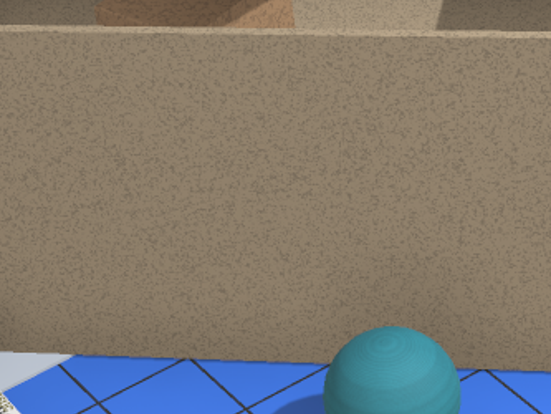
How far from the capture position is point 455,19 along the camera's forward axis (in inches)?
52.81

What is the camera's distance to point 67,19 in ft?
4.540

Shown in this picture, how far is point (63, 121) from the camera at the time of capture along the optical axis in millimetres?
1087

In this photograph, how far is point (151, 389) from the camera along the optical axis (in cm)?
114.2

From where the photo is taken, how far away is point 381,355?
1.055m

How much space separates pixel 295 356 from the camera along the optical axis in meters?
1.141

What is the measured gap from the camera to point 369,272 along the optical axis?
1104 millimetres

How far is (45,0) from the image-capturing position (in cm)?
140.1
